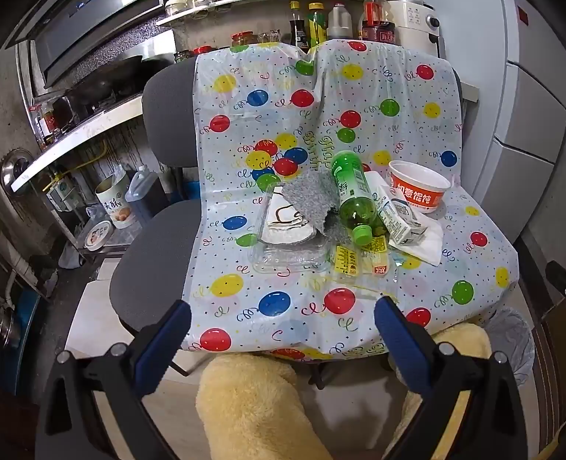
Compute the depth of the surface at column 323, row 418 in camera coordinates.
51.4 cm
Compute the depth of the surface at column 368, row 128 in camera coordinates.
45.5 cm
Compute the depth of the surface at column 193, row 117 in camera coordinates.
44.8 cm
Compute the depth of the surface at column 114, row 237 in camera coordinates.
101.8 cm
